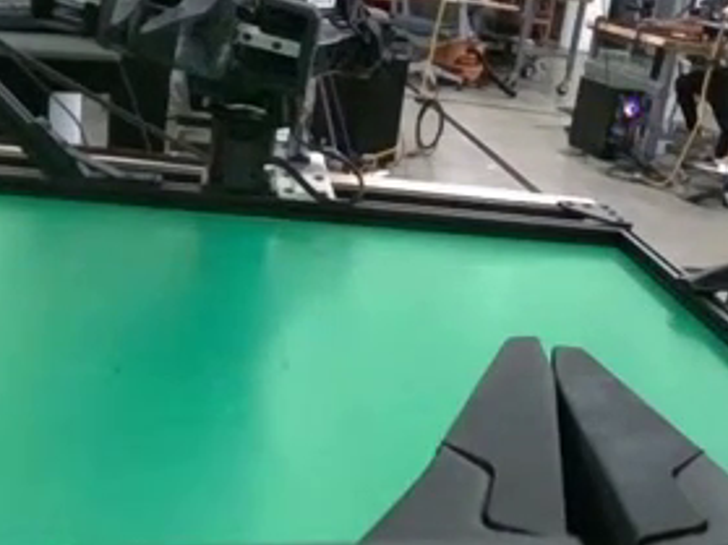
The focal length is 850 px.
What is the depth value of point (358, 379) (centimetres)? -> The camera is 52.4 centimetres from point (358, 379).
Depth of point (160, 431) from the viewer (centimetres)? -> Close to 45.0 centimetres.
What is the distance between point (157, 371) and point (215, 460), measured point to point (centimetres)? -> Around 9.5 centimetres, point to point.
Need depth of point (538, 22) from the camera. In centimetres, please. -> Roughly 548.5 centimetres.
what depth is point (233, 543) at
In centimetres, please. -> About 37.6 centimetres from the camera.
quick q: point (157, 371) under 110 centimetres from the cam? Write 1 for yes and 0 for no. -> 1
